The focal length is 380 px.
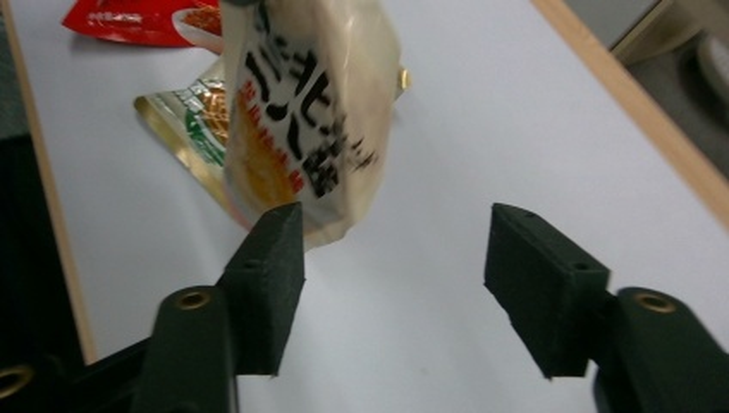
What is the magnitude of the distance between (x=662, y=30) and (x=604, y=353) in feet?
5.728

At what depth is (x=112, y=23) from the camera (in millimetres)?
285

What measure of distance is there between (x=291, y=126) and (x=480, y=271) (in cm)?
20.0

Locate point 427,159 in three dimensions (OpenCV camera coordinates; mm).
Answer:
(53, -39, 309)

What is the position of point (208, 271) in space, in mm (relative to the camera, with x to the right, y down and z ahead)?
(-98, 41, 235)

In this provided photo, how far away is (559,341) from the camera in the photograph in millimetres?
73

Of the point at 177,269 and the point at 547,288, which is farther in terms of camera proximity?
the point at 177,269

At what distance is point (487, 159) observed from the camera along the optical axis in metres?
0.323

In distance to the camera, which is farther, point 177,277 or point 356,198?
point 177,277

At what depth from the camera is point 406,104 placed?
33.2cm

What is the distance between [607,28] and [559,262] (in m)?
1.617

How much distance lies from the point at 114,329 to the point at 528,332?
22.4cm

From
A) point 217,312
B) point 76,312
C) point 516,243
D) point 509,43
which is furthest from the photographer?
point 509,43

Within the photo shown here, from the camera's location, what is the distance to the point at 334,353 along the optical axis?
9.06 inches

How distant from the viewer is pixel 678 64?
5.170 feet

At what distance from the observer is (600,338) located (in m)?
0.070

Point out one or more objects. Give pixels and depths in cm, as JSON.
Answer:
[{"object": "cream pouch", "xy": [313, 104], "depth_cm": 11.5}, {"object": "gold packet", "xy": [193, 121], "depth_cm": 26.3}]

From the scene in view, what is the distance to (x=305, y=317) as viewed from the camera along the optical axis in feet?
0.774
